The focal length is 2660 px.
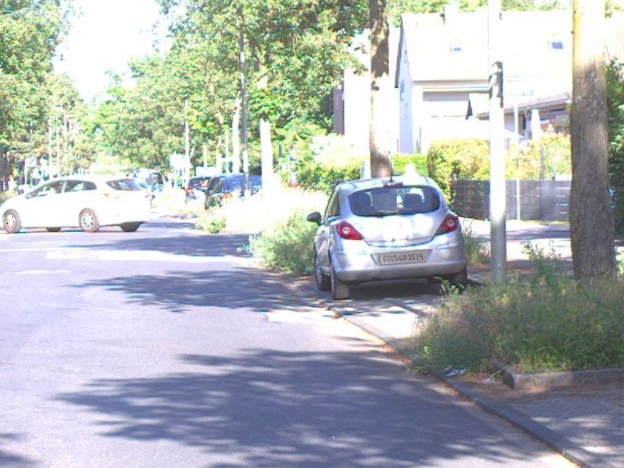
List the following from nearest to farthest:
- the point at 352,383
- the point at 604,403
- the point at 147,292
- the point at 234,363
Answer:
the point at 604,403 < the point at 352,383 < the point at 234,363 < the point at 147,292

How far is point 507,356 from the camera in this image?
2065cm

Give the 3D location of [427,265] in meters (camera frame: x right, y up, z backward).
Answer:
(1.41, -0.38, -32.76)

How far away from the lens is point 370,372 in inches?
831

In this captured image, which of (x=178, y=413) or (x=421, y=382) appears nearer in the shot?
(x=178, y=413)

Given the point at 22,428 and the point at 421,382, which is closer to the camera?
the point at 22,428

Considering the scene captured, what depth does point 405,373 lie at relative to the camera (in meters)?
21.2

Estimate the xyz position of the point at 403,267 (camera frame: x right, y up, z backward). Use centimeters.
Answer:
(112, -41, -3273)

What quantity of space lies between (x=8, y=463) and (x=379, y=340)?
38.7 feet

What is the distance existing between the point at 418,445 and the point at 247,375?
4849mm

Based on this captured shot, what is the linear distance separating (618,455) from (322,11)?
5226cm

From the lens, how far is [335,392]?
19.1m

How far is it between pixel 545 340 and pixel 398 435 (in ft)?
13.7

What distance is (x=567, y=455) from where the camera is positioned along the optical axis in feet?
50.5

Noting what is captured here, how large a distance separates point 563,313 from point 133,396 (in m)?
3.80

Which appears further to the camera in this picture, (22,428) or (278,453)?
(22,428)

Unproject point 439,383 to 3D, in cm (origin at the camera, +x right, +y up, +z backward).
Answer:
(98, -113, -2045)

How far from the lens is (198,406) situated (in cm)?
1734

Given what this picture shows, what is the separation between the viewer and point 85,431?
51.0 feet

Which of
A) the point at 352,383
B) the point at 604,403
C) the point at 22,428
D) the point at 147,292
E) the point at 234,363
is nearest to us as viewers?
the point at 22,428

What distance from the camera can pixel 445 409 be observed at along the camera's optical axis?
1792cm

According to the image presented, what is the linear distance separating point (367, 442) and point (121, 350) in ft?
23.4

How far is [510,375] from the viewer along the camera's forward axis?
20534 mm
